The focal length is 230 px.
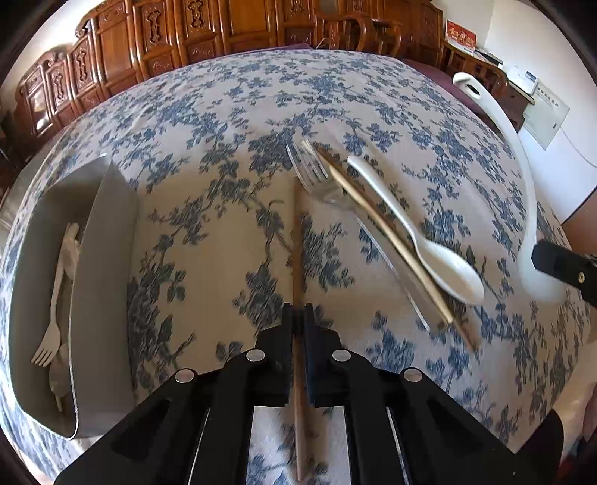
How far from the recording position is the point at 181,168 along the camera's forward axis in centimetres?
18.9

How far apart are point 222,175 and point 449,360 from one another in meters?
0.22

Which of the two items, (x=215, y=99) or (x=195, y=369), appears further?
(x=215, y=99)

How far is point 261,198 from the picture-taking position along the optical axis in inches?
6.70

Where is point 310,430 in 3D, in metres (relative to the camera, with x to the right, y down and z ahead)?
(0.007, 0.097, 0.098)

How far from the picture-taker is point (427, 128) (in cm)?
23.4

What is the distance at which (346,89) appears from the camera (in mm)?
276

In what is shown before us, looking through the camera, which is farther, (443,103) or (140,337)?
(443,103)

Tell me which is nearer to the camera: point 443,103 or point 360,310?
point 360,310

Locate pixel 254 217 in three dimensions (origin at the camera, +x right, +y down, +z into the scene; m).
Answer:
(-0.031, -0.026, 0.162)

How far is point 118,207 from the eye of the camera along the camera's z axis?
132 mm

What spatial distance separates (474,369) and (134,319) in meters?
0.24

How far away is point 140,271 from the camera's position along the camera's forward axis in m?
0.14

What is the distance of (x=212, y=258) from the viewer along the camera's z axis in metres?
0.15

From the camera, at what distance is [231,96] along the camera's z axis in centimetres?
26.1

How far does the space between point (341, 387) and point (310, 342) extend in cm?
2.6

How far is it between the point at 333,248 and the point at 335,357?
83 mm

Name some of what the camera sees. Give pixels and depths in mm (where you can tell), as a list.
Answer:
- white spoon (422, 239): 151 mm
- gray tray (101, 284)
- single wooden chopstick (297, 243): 153 mm
- white fork (50, 328)
- clear fork (312, 175)
- floral cloth (209, 209): 165 mm
